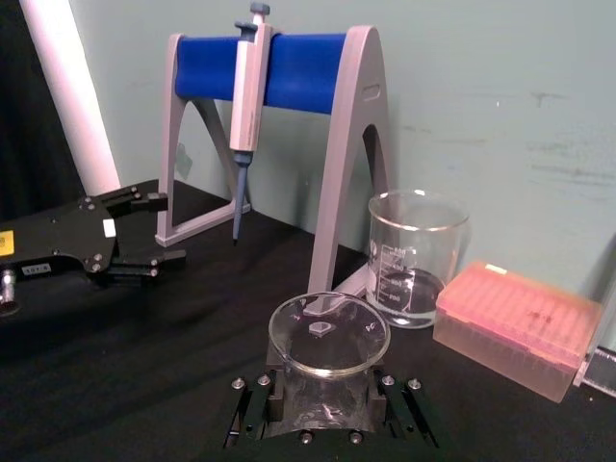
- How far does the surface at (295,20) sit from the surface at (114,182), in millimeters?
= 782
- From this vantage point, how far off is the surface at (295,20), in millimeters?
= 451
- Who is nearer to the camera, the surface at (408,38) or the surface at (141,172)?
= surface at (408,38)
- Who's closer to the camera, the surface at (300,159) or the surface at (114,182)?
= surface at (300,159)
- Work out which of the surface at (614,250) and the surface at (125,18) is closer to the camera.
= surface at (614,250)
